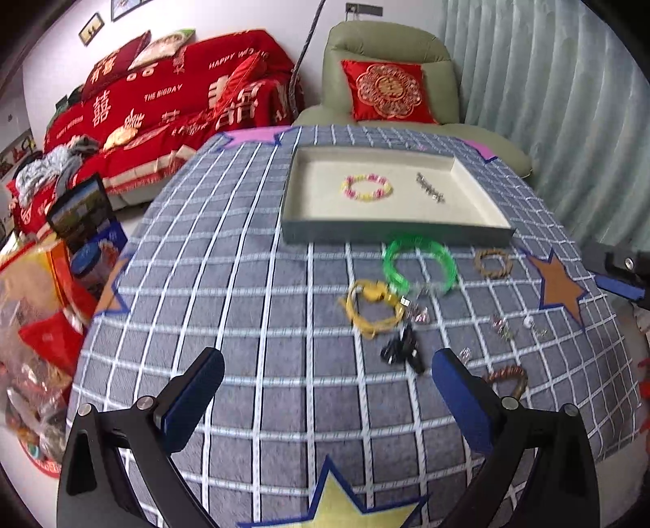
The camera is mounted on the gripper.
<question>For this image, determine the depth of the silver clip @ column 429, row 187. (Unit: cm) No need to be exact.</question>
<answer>It's roughly 35 cm from the lens.</answer>
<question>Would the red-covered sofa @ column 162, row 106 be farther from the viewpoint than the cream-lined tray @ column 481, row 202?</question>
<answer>Yes</answer>
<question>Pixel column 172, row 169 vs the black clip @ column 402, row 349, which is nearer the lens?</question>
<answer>The black clip @ column 402, row 349 sits closer.</answer>
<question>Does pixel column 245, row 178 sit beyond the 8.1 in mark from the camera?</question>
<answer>Yes</answer>
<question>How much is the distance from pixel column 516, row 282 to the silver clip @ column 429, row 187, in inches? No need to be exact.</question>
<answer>Looks like 8 in.</answer>
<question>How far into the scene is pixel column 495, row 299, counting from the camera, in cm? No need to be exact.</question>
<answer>Pixel column 495, row 299 sits about 23 cm away.</answer>
